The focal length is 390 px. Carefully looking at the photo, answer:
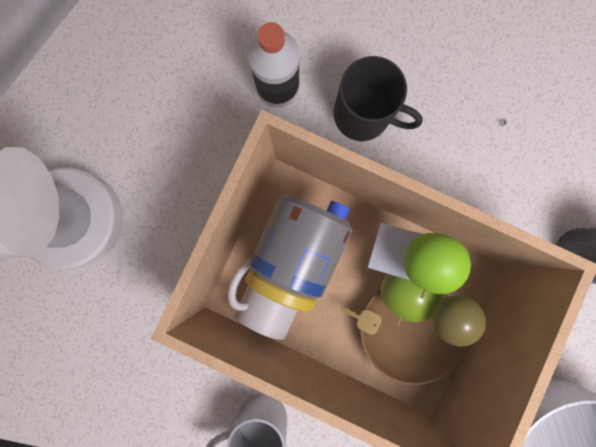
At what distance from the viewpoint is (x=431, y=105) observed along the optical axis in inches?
22.64

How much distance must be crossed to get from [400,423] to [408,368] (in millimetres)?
95

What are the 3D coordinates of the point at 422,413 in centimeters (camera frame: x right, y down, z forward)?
(17.3, 26.4, 53.6)

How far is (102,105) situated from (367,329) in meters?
0.50

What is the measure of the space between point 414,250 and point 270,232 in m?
0.15

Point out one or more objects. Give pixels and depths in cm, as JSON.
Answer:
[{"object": "tile", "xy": [391, 250], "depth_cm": 46.5}, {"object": "ball", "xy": [458, 320], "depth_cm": 41.1}, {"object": "key", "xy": [366, 320], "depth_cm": 51.4}, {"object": "mug", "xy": [372, 99], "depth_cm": 57.2}]

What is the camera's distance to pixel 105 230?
20.86 inches

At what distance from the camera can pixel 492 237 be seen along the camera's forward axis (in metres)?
0.43

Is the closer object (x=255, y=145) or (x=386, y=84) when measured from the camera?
(x=255, y=145)

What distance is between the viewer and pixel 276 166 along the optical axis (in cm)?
56.7

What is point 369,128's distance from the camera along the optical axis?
1.663 ft

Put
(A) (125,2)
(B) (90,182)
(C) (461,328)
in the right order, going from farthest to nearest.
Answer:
(A) (125,2) > (B) (90,182) > (C) (461,328)

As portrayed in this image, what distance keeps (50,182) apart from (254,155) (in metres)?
0.23

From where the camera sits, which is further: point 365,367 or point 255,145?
point 365,367

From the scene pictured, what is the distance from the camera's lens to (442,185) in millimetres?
568

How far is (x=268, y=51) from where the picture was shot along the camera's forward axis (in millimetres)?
443

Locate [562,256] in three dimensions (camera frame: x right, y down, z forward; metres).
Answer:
(0.269, 0.034, 0.392)

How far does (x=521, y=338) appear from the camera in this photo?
0.44m
